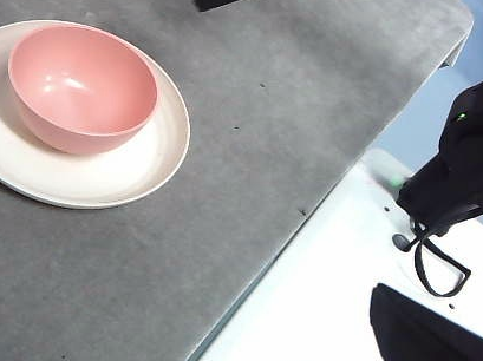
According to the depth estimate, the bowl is 48.5 cm from the camera.
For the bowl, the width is 12.0 cm.
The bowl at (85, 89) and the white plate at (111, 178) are 9.5 cm apart.
